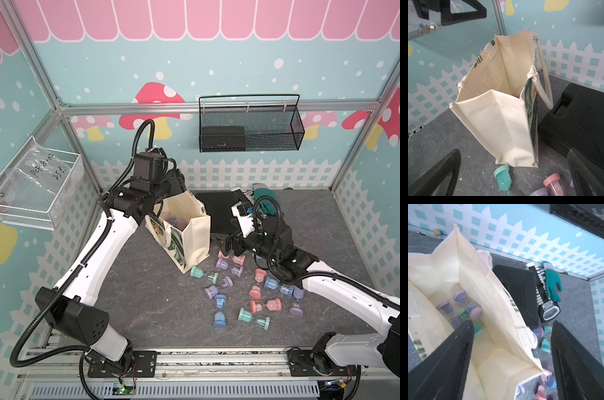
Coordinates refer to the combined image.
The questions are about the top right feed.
- If the hand keeps moving straight where it points, how far until the fingertips are level with the pink hourglass at (555, 186)? Answer in mm. Leave out the unit.
= 76
- Do we move right or left to line up with the mint hourglass at (503, 174)?
= left
- Tell me how far into the scene the mint hourglass at (503, 174) sits, measured from the camera. Answer in mm. Leave out the unit.
= 291
- I'm trying to aim at the pink hourglass at (555, 186) — tell me the sideways and up/down shift. Answer in mm. Leave out the unit. Count right and up as positive.
= (+92, -197)
- Up-down offset from the TCP line to the mint hourglass at (503, 174), per the wrist camera? Answer in mm. Leave out the unit. Positive means up.
= -219
